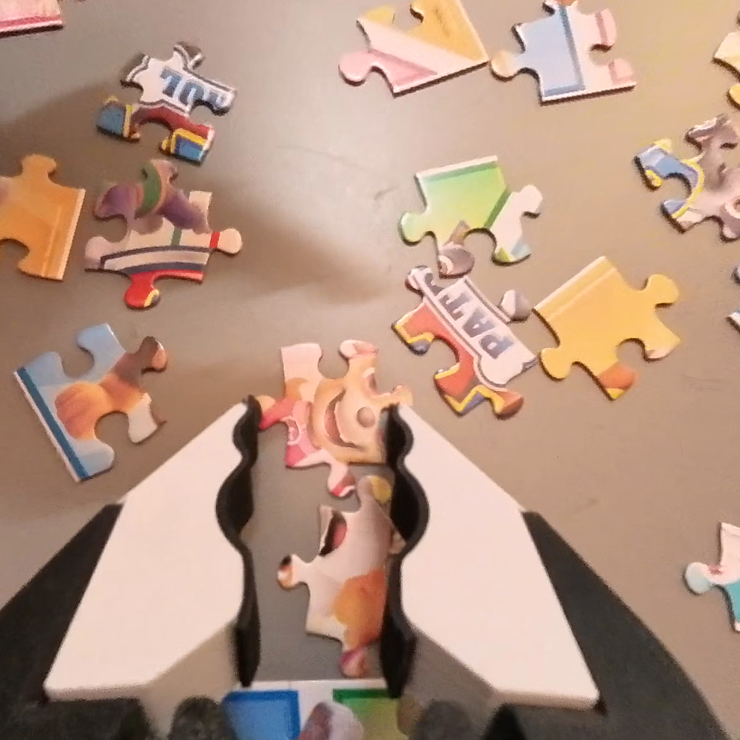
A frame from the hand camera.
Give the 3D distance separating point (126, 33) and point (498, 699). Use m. 0.236
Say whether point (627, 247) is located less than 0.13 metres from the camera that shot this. No.
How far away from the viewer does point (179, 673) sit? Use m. 0.056
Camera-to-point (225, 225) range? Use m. 0.174
